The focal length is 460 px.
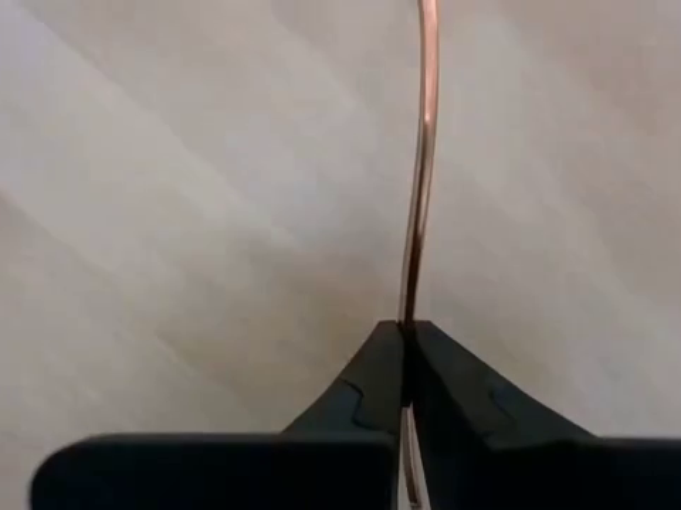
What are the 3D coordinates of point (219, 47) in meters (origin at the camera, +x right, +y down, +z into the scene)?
(-0.035, -0.061, 0.136)

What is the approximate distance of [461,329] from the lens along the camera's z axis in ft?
0.432

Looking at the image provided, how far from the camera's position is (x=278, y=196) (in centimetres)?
13.4

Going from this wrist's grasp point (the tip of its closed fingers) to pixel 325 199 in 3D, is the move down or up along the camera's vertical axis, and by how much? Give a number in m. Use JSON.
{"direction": "up", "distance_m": 0.035}

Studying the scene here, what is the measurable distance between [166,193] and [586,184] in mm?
123

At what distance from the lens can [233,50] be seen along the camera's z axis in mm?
136

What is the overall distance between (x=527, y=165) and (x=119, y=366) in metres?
0.131

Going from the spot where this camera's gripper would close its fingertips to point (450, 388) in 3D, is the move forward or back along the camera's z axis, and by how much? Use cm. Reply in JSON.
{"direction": "back", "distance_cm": 3.8}

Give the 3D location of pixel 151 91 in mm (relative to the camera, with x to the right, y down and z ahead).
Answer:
(-55, -47, 135)

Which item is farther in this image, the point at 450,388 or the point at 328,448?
the point at 450,388

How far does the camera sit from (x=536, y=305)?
0.433 ft

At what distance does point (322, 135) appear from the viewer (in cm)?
13.4

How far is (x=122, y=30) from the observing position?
5.35 inches

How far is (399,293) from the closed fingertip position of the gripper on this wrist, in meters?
0.025

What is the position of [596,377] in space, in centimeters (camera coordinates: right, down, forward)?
(7.6, 3.6, 13.1)

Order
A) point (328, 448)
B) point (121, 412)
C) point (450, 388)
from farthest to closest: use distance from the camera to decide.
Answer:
point (121, 412)
point (450, 388)
point (328, 448)

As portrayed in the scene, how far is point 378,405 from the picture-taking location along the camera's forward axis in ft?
0.212

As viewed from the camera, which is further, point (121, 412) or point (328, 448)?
point (121, 412)

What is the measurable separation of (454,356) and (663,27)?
0.426 feet

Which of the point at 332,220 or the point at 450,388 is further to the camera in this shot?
the point at 332,220

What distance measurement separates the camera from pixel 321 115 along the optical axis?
0.135 meters

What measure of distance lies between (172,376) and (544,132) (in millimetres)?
130

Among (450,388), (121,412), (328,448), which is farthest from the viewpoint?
(121,412)

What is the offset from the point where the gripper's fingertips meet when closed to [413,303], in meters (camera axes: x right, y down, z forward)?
(0.005, -0.005, 0.021)

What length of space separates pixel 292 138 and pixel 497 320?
0.080 m

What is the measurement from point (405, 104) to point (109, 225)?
0.092 meters

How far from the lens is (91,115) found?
135mm
